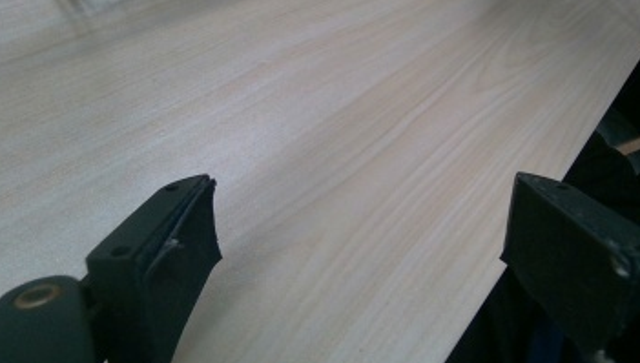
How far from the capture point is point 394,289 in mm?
162

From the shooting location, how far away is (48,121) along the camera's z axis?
0.138m

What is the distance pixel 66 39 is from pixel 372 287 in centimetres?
15.4

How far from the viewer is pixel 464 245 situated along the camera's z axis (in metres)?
0.183

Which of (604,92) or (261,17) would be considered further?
(604,92)

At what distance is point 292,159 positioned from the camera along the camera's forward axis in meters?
0.168

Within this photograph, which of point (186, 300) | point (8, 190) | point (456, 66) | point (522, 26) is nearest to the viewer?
point (186, 300)

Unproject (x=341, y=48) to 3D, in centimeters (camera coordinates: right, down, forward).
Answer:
(1.1, -6.9, 20.3)

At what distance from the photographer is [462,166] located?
202mm

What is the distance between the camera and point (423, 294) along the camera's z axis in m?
0.166

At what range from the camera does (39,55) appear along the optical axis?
0.145 m

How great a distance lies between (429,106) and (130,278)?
0.179 metres

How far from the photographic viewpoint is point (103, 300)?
2.60 inches

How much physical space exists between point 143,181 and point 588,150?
28.3cm

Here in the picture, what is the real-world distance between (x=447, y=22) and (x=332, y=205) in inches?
6.05

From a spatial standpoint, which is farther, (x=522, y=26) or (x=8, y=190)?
(x=522, y=26)

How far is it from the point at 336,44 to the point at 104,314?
0.170 metres

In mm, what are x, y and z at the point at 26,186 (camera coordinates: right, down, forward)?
(-95, 2, 128)

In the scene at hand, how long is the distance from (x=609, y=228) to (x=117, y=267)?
0.085m

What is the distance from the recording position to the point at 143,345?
6.8 centimetres

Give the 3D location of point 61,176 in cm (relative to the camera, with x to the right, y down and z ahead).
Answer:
(-8.7, -0.2, 13.3)

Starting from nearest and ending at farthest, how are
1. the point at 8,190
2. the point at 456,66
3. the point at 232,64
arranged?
the point at 8,190 → the point at 232,64 → the point at 456,66

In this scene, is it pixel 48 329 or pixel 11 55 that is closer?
pixel 48 329
